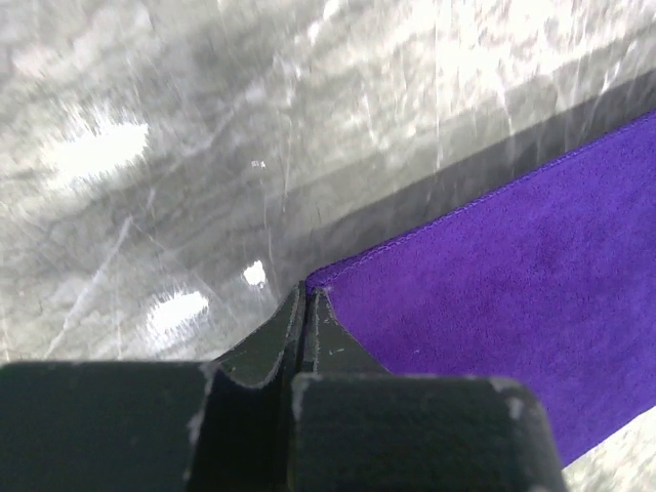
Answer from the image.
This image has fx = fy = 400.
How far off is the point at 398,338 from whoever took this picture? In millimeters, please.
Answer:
The depth is 213 mm.
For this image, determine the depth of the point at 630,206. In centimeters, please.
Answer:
I'd estimate 24.5 cm.
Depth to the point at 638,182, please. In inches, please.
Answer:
I'd estimate 9.5 in.
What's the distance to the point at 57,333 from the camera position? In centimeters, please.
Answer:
Estimated at 16.7 cm.
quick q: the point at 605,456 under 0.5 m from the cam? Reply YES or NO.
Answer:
YES
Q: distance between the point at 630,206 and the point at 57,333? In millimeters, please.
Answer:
I get 317 mm.
